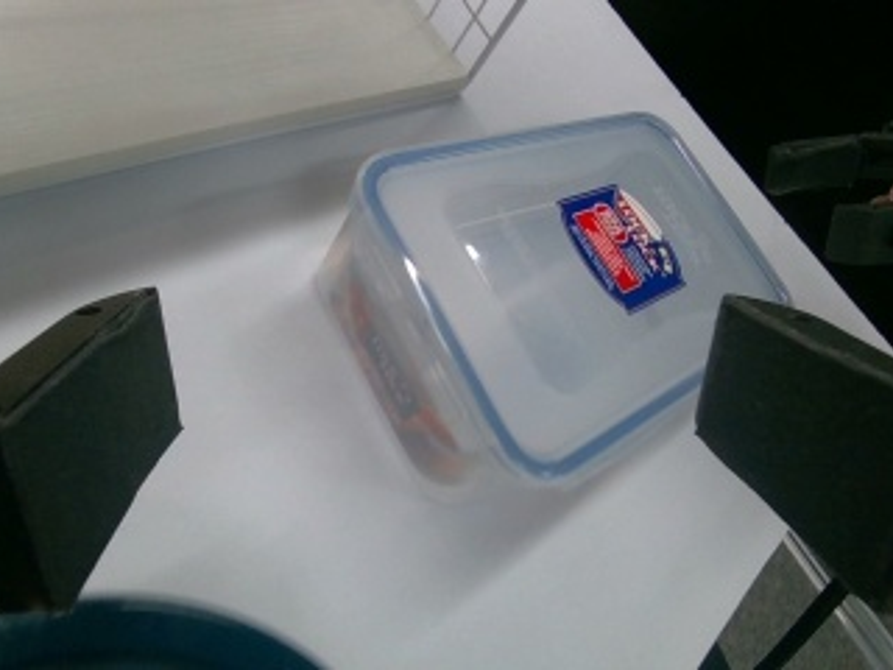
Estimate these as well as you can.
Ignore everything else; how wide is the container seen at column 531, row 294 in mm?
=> 123 millimetres.
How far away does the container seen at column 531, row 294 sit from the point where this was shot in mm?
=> 207 millimetres.
